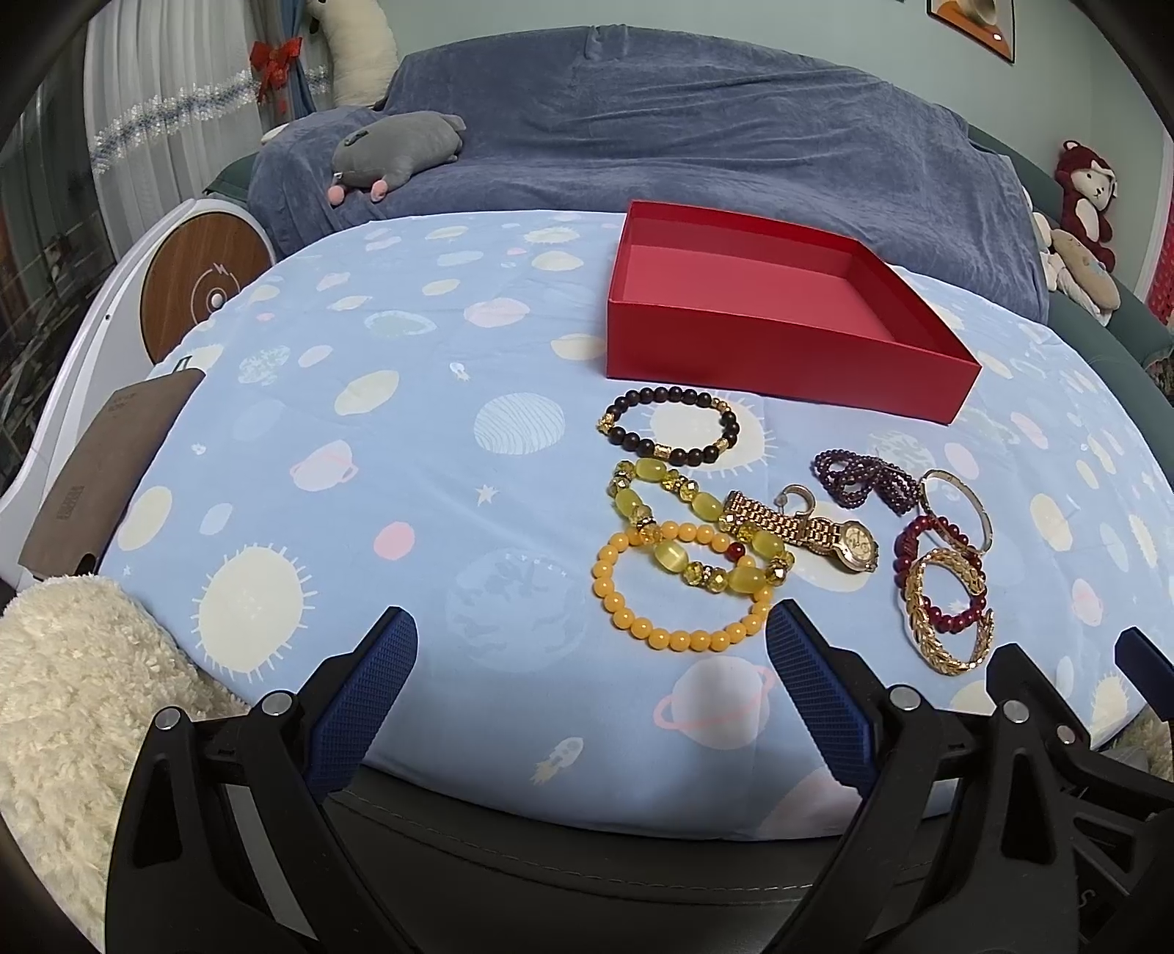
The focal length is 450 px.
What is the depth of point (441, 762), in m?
0.118
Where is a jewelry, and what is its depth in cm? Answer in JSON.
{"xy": [625, 439], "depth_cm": 21.2}
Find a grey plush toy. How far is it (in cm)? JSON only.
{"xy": [389, 150], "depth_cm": 83.5}
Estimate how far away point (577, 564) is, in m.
0.171
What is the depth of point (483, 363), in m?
0.262
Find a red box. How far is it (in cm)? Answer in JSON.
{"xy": [715, 299], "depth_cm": 32.4}
